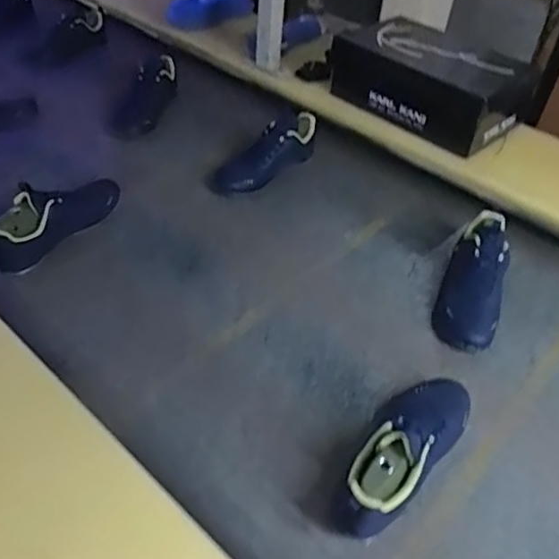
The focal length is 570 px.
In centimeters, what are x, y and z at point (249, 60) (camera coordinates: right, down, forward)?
(-7.1, -52.6, 137.1)

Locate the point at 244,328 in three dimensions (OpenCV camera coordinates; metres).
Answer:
(-0.049, 0.069, 0.786)

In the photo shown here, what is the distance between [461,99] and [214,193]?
1.609 feet

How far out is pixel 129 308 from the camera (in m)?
0.797

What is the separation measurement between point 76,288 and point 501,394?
23.77 inches

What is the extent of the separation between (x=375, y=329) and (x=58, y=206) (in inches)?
20.10

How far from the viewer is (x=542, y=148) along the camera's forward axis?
1.147 m

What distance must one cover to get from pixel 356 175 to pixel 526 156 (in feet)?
1.127

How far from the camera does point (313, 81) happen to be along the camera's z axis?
1319 millimetres

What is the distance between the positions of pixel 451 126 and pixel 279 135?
1.098 ft

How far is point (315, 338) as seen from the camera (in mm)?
797

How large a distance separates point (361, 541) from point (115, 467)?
270 mm

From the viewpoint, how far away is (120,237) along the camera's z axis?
0.896m

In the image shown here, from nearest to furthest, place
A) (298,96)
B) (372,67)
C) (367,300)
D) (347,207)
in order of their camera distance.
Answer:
(367,300) → (347,207) → (372,67) → (298,96)

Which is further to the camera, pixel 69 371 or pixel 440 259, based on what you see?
pixel 440 259

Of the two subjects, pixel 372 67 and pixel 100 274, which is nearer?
pixel 100 274

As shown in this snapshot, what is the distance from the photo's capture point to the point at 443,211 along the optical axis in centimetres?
105.8

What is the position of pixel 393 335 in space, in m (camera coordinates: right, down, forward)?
(0.166, 0.082, 0.824)

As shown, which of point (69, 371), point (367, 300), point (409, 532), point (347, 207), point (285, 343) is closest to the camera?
point (409, 532)

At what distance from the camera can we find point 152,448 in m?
0.646

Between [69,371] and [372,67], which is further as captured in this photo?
[372,67]

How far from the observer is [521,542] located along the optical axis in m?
0.610

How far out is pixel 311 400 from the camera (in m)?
0.719
